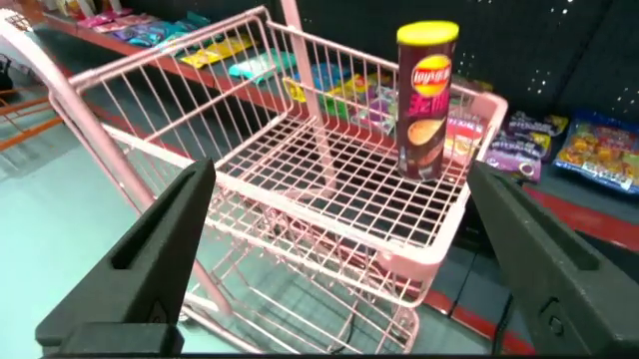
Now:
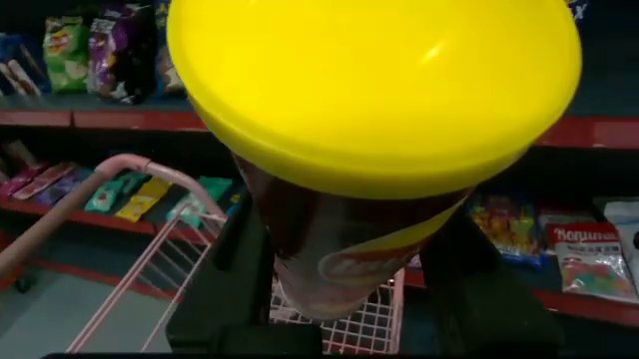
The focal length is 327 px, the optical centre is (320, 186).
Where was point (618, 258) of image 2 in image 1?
out of view
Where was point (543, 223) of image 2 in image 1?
out of view
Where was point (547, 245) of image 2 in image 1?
out of view
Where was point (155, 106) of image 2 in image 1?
out of view
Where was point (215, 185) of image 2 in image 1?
[285, 58]
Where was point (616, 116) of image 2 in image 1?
out of view
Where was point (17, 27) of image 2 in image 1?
out of view
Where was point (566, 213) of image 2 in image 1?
out of view
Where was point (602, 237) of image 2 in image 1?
out of view
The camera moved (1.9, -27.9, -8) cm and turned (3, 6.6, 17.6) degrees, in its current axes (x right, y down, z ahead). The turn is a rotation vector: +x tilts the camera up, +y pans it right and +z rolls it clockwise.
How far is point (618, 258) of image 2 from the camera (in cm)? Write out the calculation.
Match in image 1: out of view, so can't triangulate
Depth ≈ 67.0 cm
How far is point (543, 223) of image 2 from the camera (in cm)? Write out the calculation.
Match in image 1: out of view, so can't triangulate
Depth ≈ 77.7 cm
